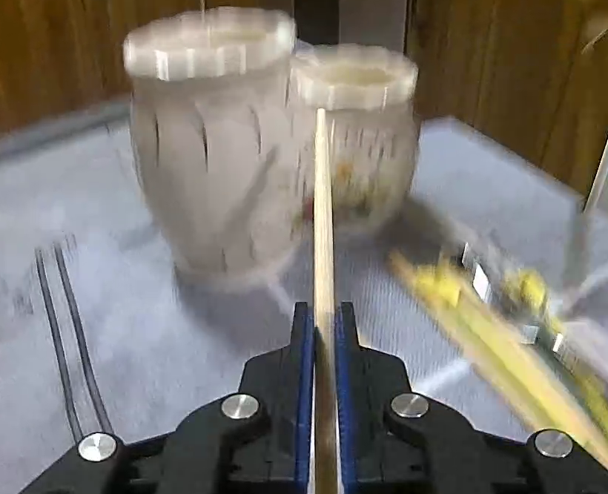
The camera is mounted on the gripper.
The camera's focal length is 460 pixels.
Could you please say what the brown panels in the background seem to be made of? Wood, or something wood-like
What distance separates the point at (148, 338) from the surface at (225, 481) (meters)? 0.175
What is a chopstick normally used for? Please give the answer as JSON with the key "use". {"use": "picking up and eating food, usually as one of a pair"}
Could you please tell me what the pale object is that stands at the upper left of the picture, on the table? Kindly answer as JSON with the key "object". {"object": "cream-coloured pot with a scalloped rim"}
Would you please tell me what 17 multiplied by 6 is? 102
